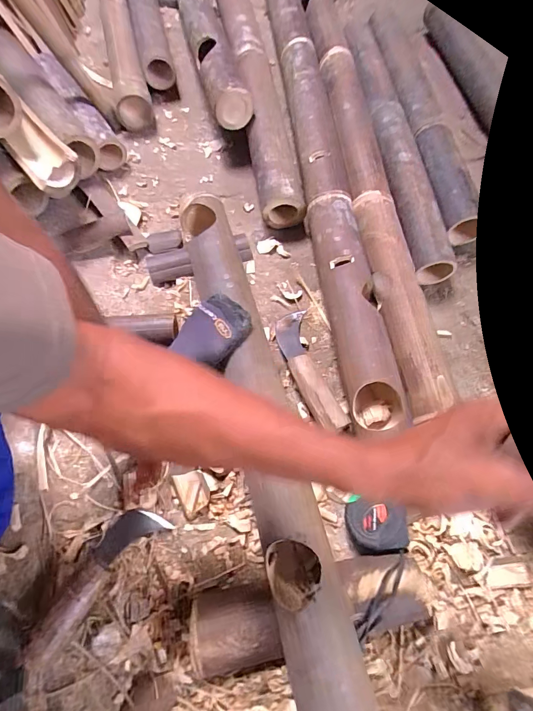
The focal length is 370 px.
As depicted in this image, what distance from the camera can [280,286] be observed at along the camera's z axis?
2.147ft

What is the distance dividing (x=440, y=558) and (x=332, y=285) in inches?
15.98

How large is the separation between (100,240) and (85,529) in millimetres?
486

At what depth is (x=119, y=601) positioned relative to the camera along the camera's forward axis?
18.98 inches

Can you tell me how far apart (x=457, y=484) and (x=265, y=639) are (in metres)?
0.32

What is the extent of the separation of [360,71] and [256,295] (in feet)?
1.72

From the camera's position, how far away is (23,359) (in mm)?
208

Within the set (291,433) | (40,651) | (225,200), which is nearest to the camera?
(291,433)

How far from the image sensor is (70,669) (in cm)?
44.8

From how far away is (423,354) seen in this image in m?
0.53

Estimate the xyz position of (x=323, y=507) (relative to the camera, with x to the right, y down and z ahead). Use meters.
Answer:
(0.080, 0.211, 0.521)

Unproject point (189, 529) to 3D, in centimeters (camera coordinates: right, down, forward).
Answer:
(-10.6, 23.7, 51.1)

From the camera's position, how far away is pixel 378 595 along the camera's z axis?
0.43 m

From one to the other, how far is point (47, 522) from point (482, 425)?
0.56m

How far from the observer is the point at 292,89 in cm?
75.5

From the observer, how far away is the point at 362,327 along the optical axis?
557mm

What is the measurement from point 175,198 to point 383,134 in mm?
417

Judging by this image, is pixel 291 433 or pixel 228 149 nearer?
pixel 291 433

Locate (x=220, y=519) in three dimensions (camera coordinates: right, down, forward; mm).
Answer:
(-64, 225, 515)

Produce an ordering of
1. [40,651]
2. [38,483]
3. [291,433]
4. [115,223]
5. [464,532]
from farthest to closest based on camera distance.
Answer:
[115,223]
[38,483]
[464,532]
[40,651]
[291,433]

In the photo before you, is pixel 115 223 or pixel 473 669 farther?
pixel 115 223

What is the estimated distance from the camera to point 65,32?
1.01m

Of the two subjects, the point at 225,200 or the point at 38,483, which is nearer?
the point at 38,483
